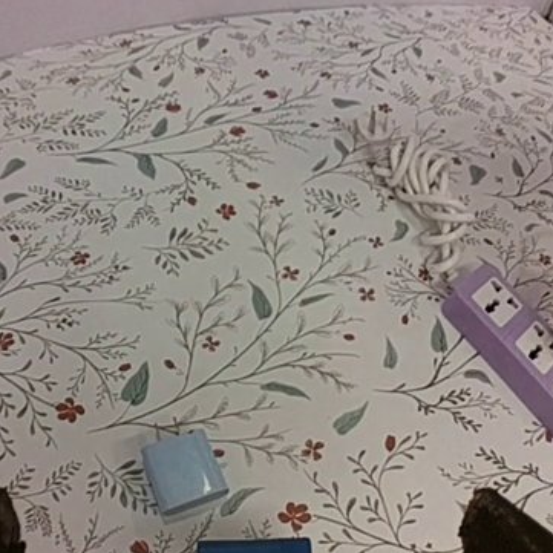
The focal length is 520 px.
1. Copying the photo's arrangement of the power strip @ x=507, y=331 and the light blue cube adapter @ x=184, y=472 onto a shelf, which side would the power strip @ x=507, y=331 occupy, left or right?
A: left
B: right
B: right
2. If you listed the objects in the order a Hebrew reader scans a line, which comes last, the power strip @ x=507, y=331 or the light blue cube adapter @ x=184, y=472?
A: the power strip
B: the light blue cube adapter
B: the light blue cube adapter
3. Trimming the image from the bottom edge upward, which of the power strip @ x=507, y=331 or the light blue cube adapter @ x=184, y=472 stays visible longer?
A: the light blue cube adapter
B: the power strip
B: the power strip
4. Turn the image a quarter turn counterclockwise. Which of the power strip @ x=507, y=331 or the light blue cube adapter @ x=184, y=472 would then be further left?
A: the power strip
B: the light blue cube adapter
A: the power strip
